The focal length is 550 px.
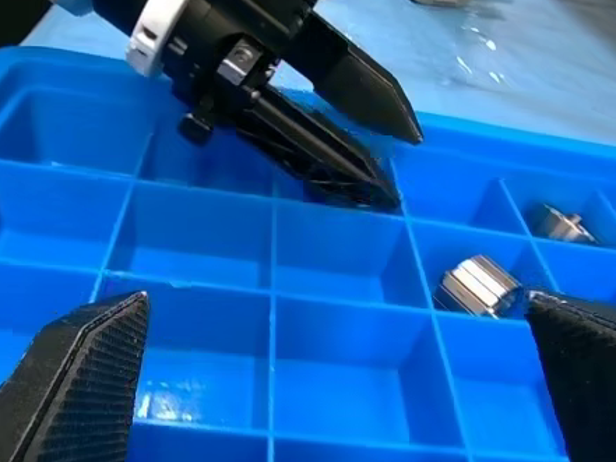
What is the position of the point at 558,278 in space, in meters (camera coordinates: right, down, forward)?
(0.099, 0.019, 0.223)

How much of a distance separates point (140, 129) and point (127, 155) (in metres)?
0.014

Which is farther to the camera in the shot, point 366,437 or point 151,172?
point 151,172

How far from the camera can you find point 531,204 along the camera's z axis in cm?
25.4

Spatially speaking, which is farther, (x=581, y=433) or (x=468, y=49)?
(x=468, y=49)

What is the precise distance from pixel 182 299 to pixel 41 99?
112mm

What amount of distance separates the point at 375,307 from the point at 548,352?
3.27 inches

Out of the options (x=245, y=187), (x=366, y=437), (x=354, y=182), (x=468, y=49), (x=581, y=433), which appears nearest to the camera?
(x=581, y=433)

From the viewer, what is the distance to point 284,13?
189 mm

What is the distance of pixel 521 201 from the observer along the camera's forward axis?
0.830 ft

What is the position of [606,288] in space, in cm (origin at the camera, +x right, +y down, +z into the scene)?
(12.1, 2.4, 22.8)

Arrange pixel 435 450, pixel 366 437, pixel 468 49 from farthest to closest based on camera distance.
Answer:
pixel 468 49 → pixel 366 437 → pixel 435 450

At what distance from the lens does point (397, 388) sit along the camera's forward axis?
7.46 inches

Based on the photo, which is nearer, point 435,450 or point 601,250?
point 435,450

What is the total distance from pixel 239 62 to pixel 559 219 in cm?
15.3

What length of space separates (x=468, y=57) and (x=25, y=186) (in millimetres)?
378

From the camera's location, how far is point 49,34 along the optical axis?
33.9cm

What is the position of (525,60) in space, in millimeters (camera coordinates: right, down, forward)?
(186, -146, 484)

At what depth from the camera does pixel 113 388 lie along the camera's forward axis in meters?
0.081

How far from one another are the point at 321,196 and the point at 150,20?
3.46 inches

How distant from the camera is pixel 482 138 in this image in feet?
0.787

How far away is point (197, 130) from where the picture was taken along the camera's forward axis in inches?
7.63

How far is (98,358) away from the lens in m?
0.075
